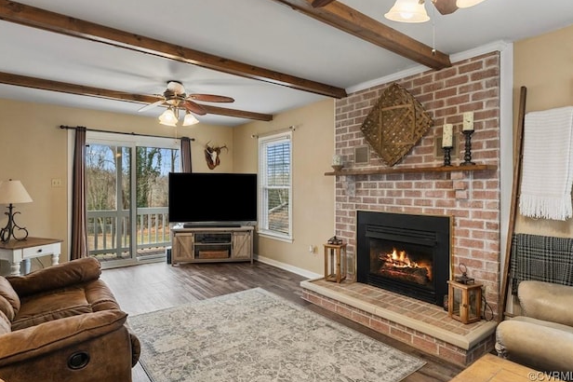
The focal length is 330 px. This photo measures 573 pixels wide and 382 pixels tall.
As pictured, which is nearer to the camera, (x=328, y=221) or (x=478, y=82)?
(x=478, y=82)

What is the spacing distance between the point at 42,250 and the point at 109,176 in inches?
67.5

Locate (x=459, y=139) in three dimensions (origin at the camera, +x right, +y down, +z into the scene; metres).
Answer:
(1.57, -0.47, 2.98)

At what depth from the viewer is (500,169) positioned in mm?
2748

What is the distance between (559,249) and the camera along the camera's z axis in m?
2.40

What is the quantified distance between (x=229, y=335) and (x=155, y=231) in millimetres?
3598

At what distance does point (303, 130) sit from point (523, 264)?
315cm

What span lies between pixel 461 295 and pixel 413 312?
1.41 feet

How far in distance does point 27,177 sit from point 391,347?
16.3 feet

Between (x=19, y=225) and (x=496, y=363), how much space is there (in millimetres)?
5433

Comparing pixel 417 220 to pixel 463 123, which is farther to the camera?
pixel 417 220

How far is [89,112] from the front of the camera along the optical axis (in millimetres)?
5031

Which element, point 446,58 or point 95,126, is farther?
point 95,126

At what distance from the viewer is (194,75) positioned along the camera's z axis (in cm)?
349

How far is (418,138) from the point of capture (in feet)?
10.7

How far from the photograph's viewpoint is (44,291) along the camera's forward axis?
2.54m

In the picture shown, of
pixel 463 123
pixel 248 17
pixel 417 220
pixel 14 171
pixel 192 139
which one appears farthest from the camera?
pixel 192 139

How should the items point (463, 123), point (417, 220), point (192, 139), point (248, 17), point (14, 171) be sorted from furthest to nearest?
point (192, 139), point (14, 171), point (417, 220), point (463, 123), point (248, 17)

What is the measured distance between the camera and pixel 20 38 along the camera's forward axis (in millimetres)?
2633

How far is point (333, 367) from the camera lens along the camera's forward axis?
2.38 meters

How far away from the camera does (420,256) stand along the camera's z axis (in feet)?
10.9

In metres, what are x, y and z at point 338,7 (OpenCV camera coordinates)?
(0.33, -1.15, 2.07)

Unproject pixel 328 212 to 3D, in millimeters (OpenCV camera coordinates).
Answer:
(574, 295, 4463)
